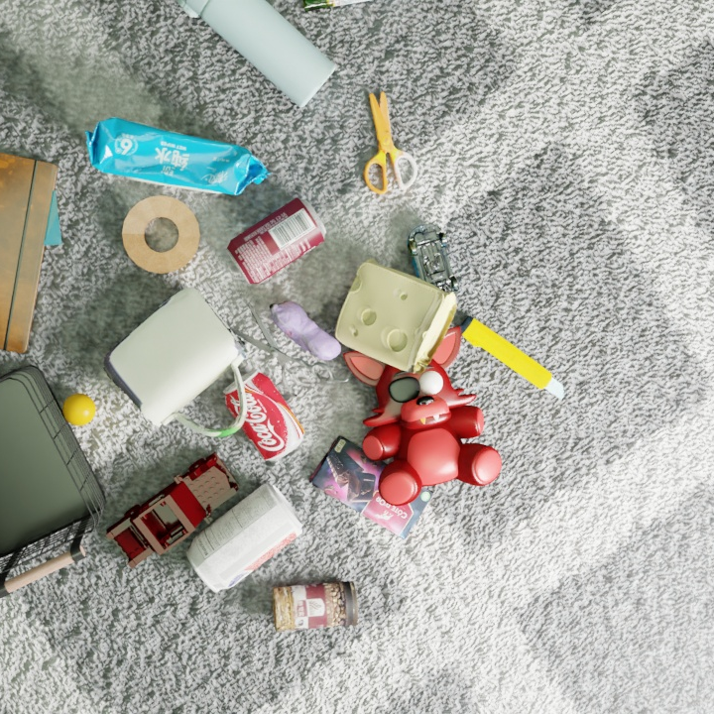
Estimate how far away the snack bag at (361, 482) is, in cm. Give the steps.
Edge pixels: (323, 458), (419, 518)
Real size across the view: about 14.7 cm
Apparent size = sqrt((419 - 323)^2 + (518 - 458)^2) = 113 px
Focal length: about 910 px
Depth = focal length * real size / apparent size = 910 * 14.7 / 113 = 118.4 cm
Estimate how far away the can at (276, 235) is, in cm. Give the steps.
Edge pixels: (238, 266), (317, 215)
Real size across the view: about 11.4 cm
Apparent size = sqrt((317 - 238)^2 + (266 - 215)^2) = 94 px
Depth = focal length * real size / apparent size = 910 * 11.4 / 94 = 110.4 cm
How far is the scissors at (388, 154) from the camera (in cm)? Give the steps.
Edge pixels: (381, 91), (403, 189)
Real size across the view: about 12.5 cm
Apparent size = sqrt((403 - 381)^2 + (189 - 91)^2) = 100 px
Depth = focal length * real size / apparent size = 910 * 12.5 / 100 = 113.8 cm
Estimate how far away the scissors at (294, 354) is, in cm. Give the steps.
Edge pixels: (249, 308), (349, 383)
Real size across the view: about 15.4 cm
Apparent size = sqrt((349 - 249)^2 + (383 - 308)^2) = 125 px
Depth = focal length * real size / apparent size = 910 * 15.4 / 125 = 112.1 cm
